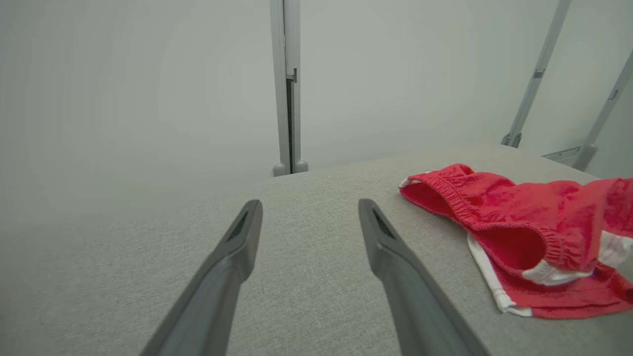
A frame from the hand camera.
Operator: Depth check: which is nearer the camera, pixel 529,123 or pixel 240,179?
Robot: pixel 240,179
Operator: Of pixel 355,257 and pixel 331,54, which one is farther from the camera?
Robot: pixel 331,54
Operator: What is the true 3D distance from pixel 108,277 to pixel 495,289 (m)? Leave out the unit.
Robot: 0.37
Operator: Depth estimate for pixel 108,277, please. In m, please. Leave out the unit.
Robot: 0.23
Operator: Compute the norm of the vector from pixel 331,54 to pixel 355,257. In m, please. Leave out the unit.
Robot: 0.58
Operator: Estimate the distance between the camera and pixel 495,289. In m, please. Leave out the unit.
Robot: 0.21
Operator: Please estimate how far pixel 240,179 lies from pixel 529,123. In m, please. Leave out the unit.
Robot: 1.24
Operator: I want to know how far pixel 293,105 is from the camera. In m, please. Leave out the unit.
Robot: 0.68
